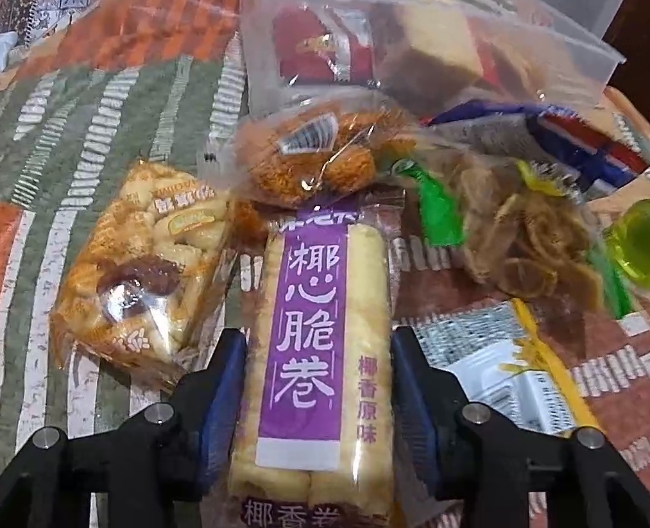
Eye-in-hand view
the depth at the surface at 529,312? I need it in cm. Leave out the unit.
15.1

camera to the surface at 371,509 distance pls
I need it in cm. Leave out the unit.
7.3

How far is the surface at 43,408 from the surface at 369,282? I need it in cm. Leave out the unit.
12.7

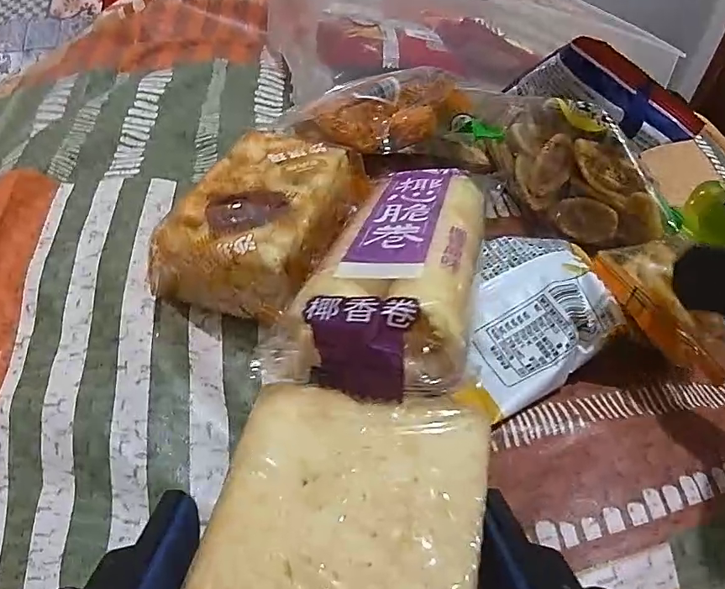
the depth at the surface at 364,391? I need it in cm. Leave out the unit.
11.7

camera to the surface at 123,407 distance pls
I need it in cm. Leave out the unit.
14.0

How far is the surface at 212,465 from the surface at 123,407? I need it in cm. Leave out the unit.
3.4

